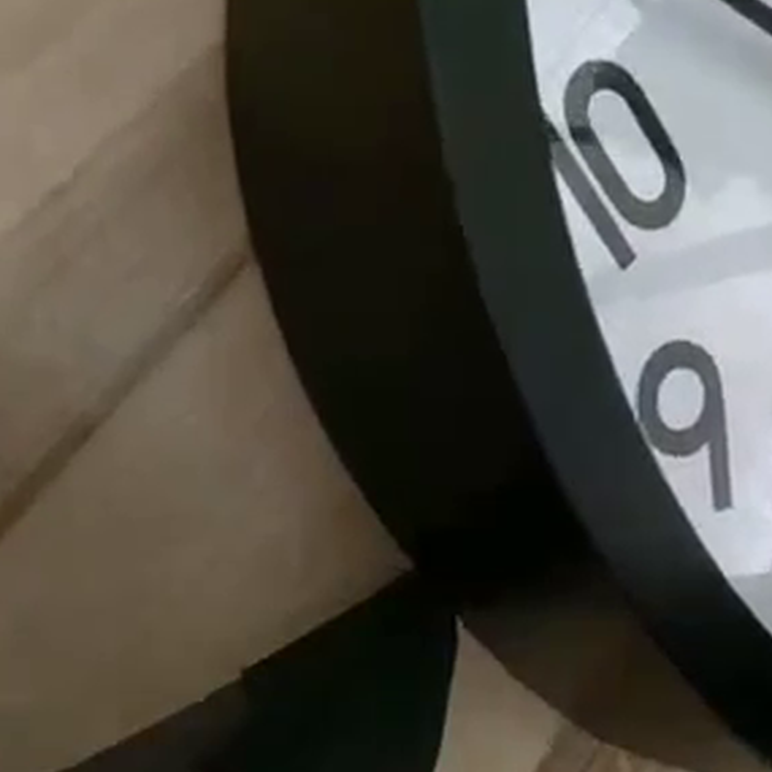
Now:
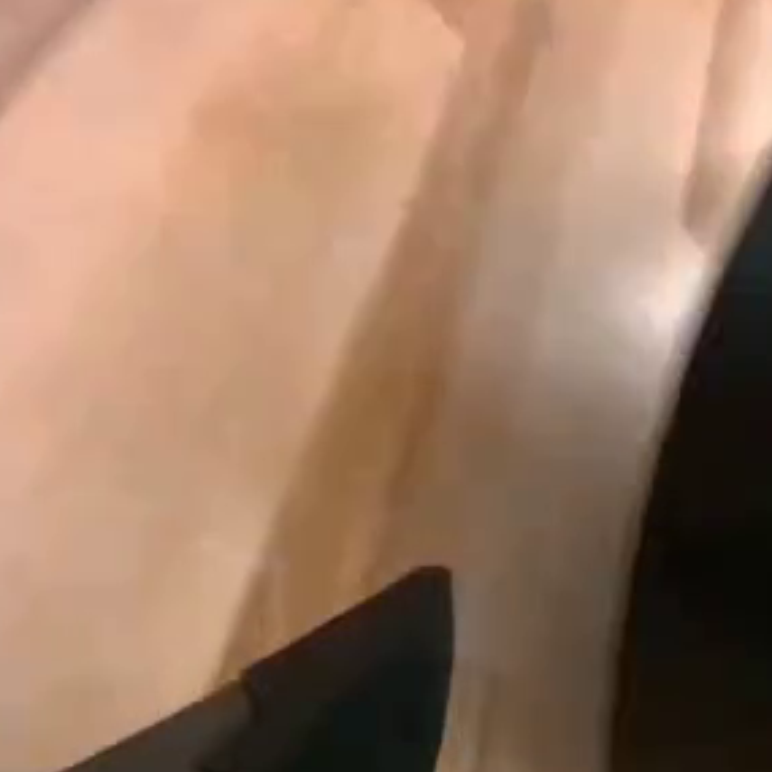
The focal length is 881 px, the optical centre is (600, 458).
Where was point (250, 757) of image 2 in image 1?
on the gripper
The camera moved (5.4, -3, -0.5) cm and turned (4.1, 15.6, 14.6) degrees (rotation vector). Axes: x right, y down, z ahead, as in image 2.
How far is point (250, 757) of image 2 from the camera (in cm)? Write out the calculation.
Match in image 1: it moves with the camera, so can't triangulate
Estimated depth: about 6.1 cm
